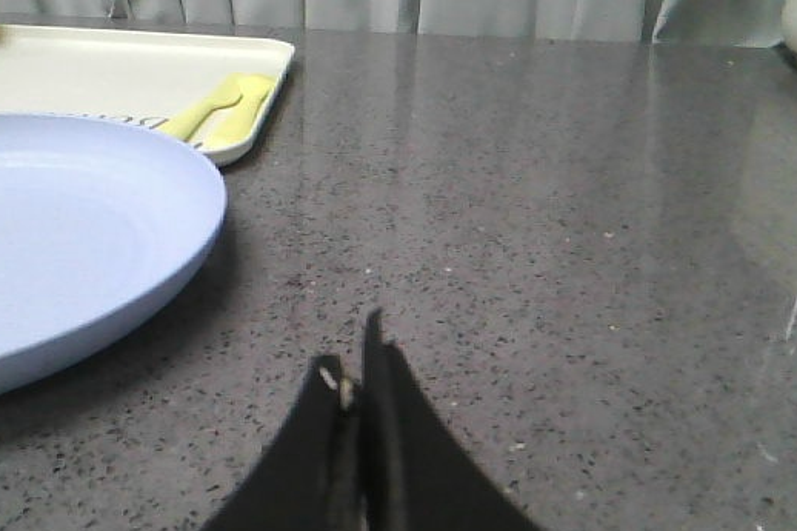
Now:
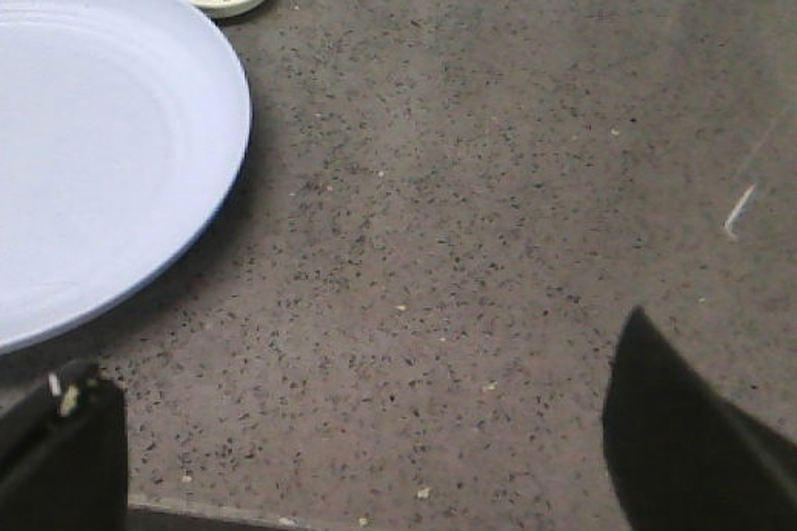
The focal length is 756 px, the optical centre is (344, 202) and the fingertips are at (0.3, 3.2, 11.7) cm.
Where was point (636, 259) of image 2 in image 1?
[660, 328]
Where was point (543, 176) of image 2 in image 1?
[542, 268]
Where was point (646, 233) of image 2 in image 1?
[665, 308]
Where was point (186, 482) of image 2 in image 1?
out of view
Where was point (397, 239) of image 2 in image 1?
[391, 321]
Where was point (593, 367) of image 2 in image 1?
[638, 423]
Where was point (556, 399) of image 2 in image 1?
[601, 456]
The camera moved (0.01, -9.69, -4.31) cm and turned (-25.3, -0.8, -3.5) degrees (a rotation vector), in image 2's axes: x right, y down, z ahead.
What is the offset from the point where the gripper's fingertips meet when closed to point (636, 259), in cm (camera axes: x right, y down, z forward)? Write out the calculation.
Match in image 1: (660, 328)
Lens distortion: small
With the camera's turn undone = (660, 328) rotated by (25.3, 0.8, 3.5) degrees = (681, 8)
Parallax in y = 8 - 259 = -251 px
Pixels from centre = 8 - 202 = -194 px
Depth = (focal length * move down - pixels from centre * move ahead) / parallax = (756 * (-9.69) - (-194) * (-4.31)) / (-251) = (-7325.64 - 836.14) / (-251) = -8161.78 / (-251) = 32.5 cm
Right of the camera = (x - centre x) * depth / focal length = (636 - 344) * 32.5 / 756 = 12.6 cm
Down from the camera = (y - centre y) * depth / focal length = (259 - 202) * 32.5 / 756 = 2.5 cm
From the fingertips = (right, down, depth) - fingertips = (12.6, 2.5, 32.5) - (0.3, 3.2, 11.7) = (12.3, -0.7, 20.8) cm
Between the fingers? no
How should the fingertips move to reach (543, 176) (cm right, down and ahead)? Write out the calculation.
Match in image 1: (542, 268)
Lens distortion: small
With the camera's turn undone = (542, 268) rotated by (25.3, 0.8, 3.5) degrees = (572, -64)
Parallax in y = -64 - 176 = -240 px
Pixels from centre = -64 - 202 = -266 px
Depth = (focal length * move down - pixels from centre * move ahead) / parallax = (756 * (-9.69) - (-266) * (-4.31)) / (-240) = (-7325.64 - 1146.46) / (-240) = -8472.1 / (-240) = 35.3 cm
Right of the camera = (x - centre x) * depth / focal length = (543 - 344) * 35.3 / 756 = 9.3 cm
Down from the camera = (y - centre y) * depth / focal length = (176 - 202) * 35.3 / 756 = -1.2 cm
From the fingertips = (right, down, depth) - fingertips = (9.3, -1.2, 35.3) - (0.3, 3.2, 11.7) = (9.0, -4.4, 23.6) cm
Between the fingers? no
